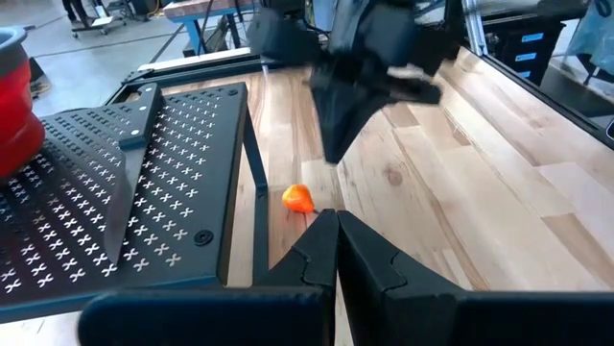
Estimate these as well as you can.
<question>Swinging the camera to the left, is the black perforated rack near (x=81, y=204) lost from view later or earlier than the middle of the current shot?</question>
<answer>Later.</answer>
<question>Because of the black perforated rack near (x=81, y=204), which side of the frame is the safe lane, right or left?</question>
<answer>Right.</answer>
